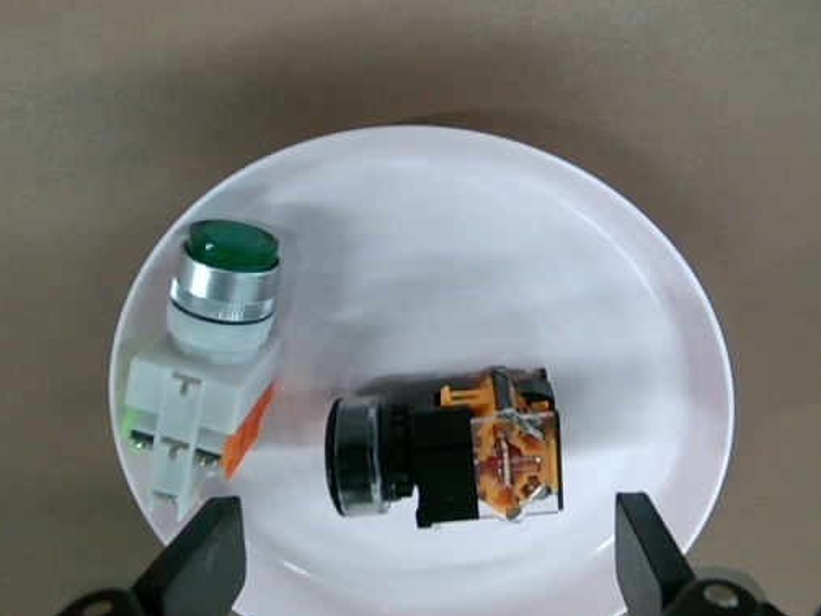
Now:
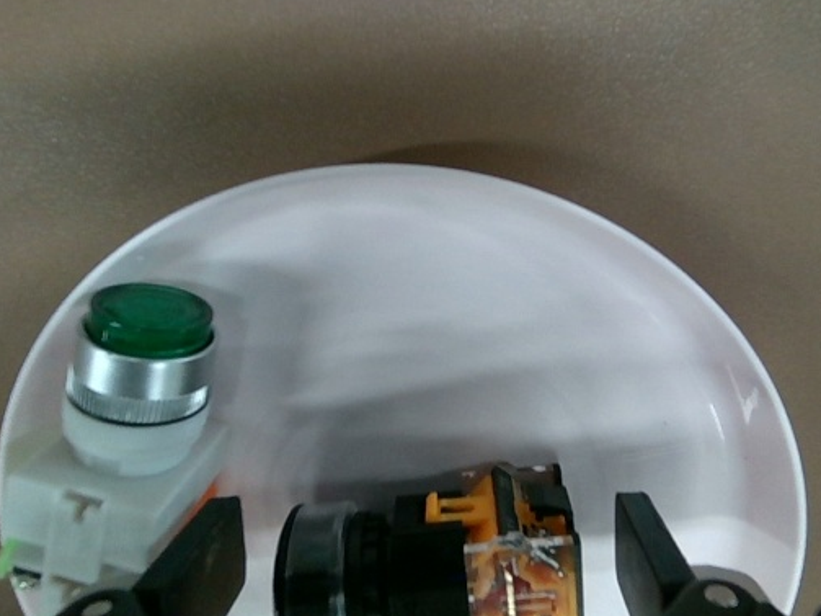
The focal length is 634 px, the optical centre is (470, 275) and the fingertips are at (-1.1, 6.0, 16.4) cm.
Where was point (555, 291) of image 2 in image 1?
[544, 230]
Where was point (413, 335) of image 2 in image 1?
[432, 264]
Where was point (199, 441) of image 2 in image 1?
[265, 345]
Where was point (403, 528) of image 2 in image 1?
[424, 408]
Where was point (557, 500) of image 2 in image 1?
[542, 389]
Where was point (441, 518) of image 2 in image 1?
[452, 403]
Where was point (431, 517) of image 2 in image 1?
[445, 402]
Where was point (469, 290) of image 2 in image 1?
[476, 228]
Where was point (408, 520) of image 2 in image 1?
[427, 403]
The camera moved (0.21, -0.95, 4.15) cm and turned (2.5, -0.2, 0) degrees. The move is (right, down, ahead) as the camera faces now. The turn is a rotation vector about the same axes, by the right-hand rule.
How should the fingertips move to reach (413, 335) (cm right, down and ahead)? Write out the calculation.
Same point in image 1: (432, 264)
Lens distortion: small
Without the rotation = (432, 264) rotated by (-2.5, 0.2, 0) degrees = (434, 292)
Shift in y = 292 - 335 = -43 px
Pixels from centre = 292 - 275 = 17 px
Depth = (focal length * move down - pixels from centre * move ahead) / shift = (634 * (-0.95) - 17 * 4.15) / (-43) = (-602.3 - 70.55) / (-43) = -672.85 / (-43) = 15.6 cm
Right of the camera = (x - centre x) * depth / focal length = (413 - 470) * 15.6 / 634 = -1.4 cm
Down from the camera = (y - centre y) * depth / focal length = (335 - 275) * 15.6 / 634 = 1.5 cm
Offset = (right, down, depth) - fingertips = (-1.4, 1.5, 15.6) - (-1.1, 6.0, 16.4) = (-0.3, -4.5, -0.8) cm
Between the fingers? no
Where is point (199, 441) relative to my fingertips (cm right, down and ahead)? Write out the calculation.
Same point in image 1: (265, 345)
Lens distortion: small
Without the rotation = (265, 345) rotated by (-2.5, 0.2, 0) degrees = (266, 373)
Shift in y = 373 - 441 = -68 px
Pixels from centre = 373 - 275 = 98 px
Depth = (focal length * move down - pixels from centre * move ahead) / shift = (634 * (-0.95) - 98 * 4.15) / (-68) = (-602.3 - 406.7) / (-68) = -1009 / (-68) = 14.8 cm
Right of the camera = (x - centre x) * depth / focal length = (199 - 470) * 14.8 / 634 = -6.3 cm
Down from the camera = (y - centre y) * depth / focal length = (441 - 275) * 14.8 / 634 = 3.9 cm
Offset = (right, down, depth) - fingertips = (-6.3, 3.9, 14.8) - (-1.1, 6.0, 16.4) = (-5.2, -2.1, -1.6) cm
Between the fingers? no
